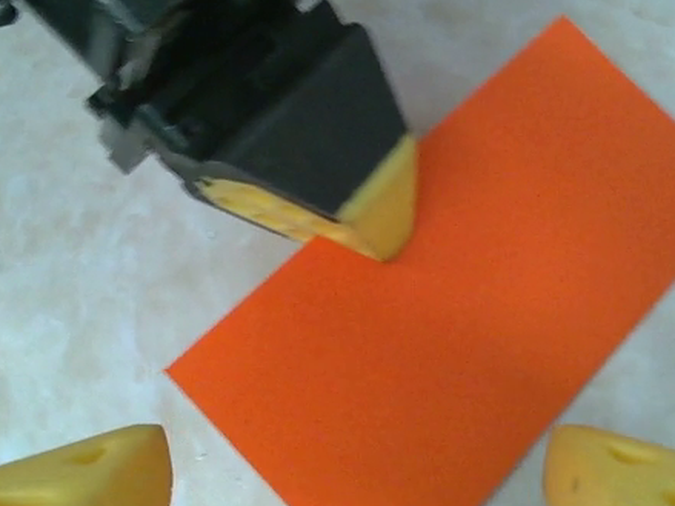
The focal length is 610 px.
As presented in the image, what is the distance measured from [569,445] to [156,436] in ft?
0.196

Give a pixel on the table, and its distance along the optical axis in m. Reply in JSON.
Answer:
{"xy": [2, 314], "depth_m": 0.274}

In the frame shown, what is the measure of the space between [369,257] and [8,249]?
0.196 m

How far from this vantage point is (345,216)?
0.163m

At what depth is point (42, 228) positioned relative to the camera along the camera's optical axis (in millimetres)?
293

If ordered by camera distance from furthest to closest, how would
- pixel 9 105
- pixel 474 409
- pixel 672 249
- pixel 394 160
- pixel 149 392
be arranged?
pixel 9 105 → pixel 149 392 → pixel 672 249 → pixel 474 409 → pixel 394 160

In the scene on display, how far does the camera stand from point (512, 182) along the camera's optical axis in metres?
0.206

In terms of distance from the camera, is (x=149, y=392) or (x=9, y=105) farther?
(x=9, y=105)

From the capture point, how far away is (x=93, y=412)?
0.241 metres

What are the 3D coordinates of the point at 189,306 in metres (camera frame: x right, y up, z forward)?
(-0.061, -0.022, 0.254)

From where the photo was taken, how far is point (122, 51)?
131 mm

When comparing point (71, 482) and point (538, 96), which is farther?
point (538, 96)

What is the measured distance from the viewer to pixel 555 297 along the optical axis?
0.203m

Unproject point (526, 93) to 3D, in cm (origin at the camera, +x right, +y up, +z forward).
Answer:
(6.9, 5.8, 21.6)

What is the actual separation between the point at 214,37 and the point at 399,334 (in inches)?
4.01

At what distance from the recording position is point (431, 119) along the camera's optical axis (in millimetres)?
271

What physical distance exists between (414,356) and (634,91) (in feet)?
0.440

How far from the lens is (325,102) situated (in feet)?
0.528
